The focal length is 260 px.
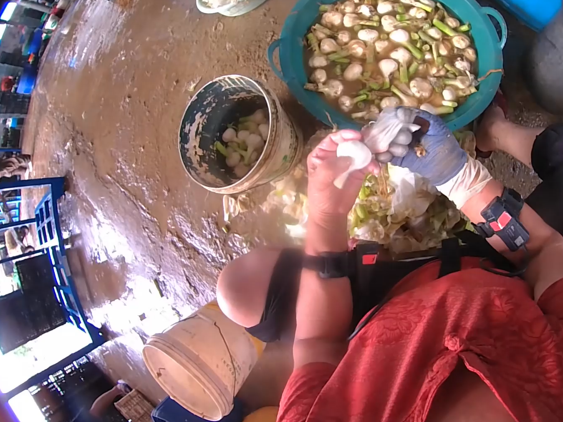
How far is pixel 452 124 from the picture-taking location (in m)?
0.402

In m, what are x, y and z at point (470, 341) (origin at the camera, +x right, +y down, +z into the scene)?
(0.156, 0.120, 0.156)

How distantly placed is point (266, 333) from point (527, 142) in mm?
585

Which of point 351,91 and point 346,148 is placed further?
point 351,91

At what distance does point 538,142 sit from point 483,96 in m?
0.183

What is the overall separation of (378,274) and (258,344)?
0.507m

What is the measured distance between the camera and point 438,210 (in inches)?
19.08

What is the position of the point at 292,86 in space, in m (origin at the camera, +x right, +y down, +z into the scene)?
(0.013, -0.273, 0.521)

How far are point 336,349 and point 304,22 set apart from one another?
696 millimetres

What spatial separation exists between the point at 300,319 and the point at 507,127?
56.4 centimetres

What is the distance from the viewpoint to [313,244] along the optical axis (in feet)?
1.103

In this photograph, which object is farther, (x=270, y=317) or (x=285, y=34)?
(x=285, y=34)

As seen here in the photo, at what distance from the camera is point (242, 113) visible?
2.273 feet

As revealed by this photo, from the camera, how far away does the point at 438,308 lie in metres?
0.207

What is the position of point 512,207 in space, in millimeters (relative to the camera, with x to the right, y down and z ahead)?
(284, -2, 222)

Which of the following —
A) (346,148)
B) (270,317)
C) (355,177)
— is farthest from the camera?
(270,317)

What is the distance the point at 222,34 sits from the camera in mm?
766

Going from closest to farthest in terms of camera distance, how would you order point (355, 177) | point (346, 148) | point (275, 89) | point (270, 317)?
point (346, 148) < point (355, 177) < point (270, 317) < point (275, 89)

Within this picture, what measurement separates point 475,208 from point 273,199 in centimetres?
54.8

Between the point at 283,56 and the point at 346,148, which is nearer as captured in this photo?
the point at 346,148

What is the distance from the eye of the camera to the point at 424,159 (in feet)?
0.898

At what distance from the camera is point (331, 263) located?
32.7 cm

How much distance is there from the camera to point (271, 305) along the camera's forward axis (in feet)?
1.177
